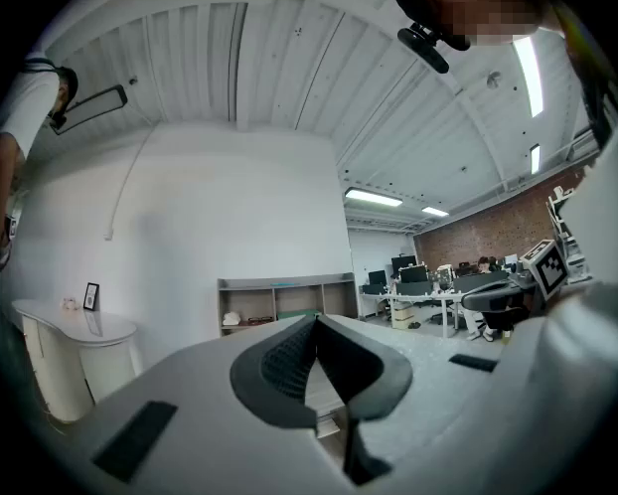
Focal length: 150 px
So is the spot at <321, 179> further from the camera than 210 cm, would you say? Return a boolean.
False
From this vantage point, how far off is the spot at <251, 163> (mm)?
1112 mm
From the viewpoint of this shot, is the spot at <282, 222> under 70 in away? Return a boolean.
True
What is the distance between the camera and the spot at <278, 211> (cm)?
109 cm
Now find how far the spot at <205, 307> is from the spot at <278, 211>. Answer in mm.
825 mm
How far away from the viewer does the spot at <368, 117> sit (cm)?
125 cm
